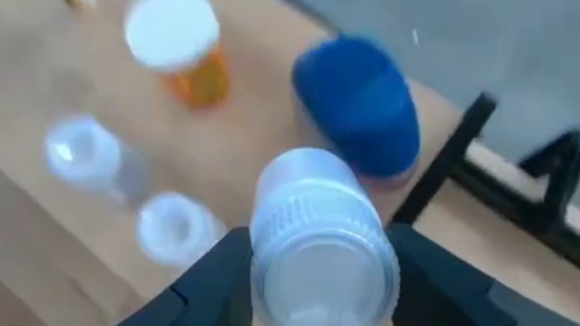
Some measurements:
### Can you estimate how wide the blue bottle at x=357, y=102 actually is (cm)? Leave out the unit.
3.9

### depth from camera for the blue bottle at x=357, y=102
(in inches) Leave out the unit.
7.2

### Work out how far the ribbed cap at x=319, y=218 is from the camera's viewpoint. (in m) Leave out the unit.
0.093

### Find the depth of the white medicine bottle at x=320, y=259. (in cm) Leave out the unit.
9.1

